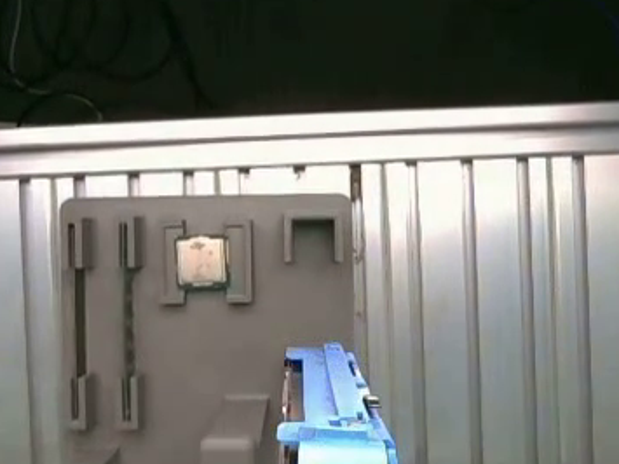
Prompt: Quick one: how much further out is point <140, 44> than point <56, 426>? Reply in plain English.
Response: 824 mm behind.

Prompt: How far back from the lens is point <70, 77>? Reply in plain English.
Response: About 1312 mm from the camera.

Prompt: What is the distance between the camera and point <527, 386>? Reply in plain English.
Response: About 491 mm from the camera.

